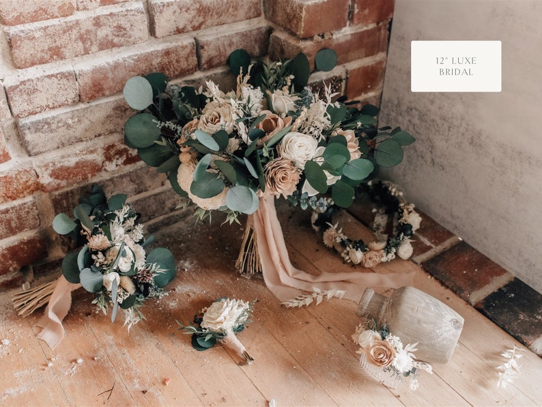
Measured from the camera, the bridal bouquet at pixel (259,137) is 108 cm away.
